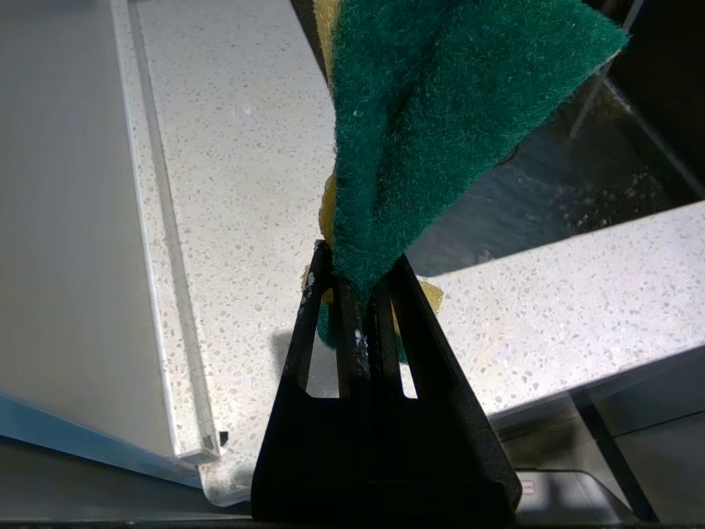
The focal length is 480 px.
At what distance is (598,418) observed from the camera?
3.455ft

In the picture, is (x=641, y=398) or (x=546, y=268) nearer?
(x=546, y=268)

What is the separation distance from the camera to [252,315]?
0.34m

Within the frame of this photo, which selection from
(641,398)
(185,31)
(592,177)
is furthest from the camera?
(641,398)

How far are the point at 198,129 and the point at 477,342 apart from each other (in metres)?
0.29

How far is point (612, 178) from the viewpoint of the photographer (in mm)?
703

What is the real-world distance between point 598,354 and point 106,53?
41.4 centimetres

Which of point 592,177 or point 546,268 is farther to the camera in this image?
point 592,177

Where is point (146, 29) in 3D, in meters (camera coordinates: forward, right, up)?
(0.467, -0.208, 0.238)

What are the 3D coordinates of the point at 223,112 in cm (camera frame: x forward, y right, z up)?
(42.6, -11.8, 13.8)

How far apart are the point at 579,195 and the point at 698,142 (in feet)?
0.54

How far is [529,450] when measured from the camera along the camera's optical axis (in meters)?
1.02

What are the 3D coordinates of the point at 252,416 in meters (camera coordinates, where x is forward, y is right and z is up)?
(0.303, -0.065, -0.099)

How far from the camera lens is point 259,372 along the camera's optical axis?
1.064 ft

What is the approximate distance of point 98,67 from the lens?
12.26 inches

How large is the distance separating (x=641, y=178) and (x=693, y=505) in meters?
0.59

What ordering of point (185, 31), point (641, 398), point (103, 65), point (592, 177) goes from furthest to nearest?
point (641, 398) > point (592, 177) > point (185, 31) > point (103, 65)

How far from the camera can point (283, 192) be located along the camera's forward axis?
1.286 ft

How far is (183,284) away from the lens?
337 millimetres

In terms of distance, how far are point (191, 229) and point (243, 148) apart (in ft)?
0.29

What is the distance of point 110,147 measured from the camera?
0.961 ft

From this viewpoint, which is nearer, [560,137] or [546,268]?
[546,268]

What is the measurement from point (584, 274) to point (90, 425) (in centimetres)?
33.9
